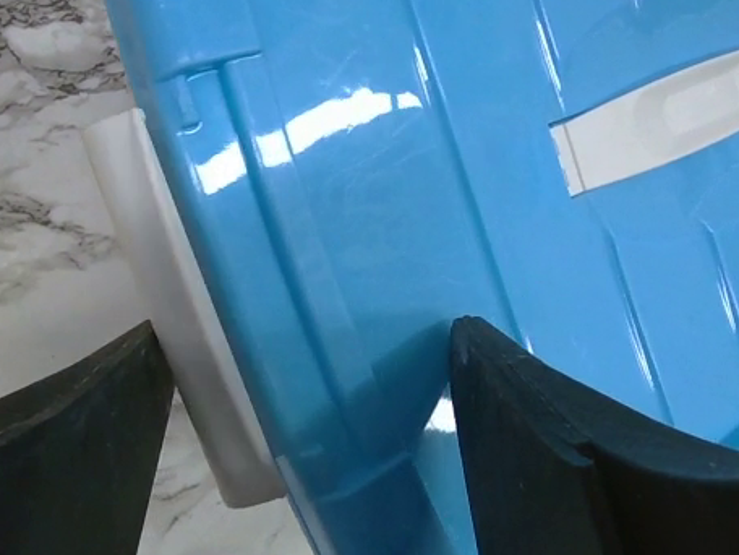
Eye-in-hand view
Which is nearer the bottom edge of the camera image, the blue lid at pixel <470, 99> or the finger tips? The finger tips.
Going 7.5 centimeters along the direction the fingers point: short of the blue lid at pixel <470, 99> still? No.
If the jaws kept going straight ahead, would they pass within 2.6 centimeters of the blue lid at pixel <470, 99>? No.
